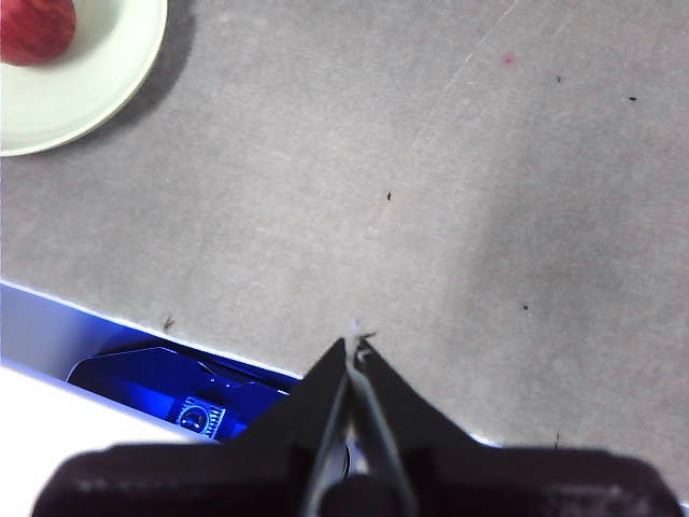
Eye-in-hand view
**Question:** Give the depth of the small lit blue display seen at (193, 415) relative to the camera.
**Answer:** 862 mm

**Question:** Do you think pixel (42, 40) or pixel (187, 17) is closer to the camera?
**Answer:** pixel (42, 40)

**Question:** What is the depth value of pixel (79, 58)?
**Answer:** 342 mm

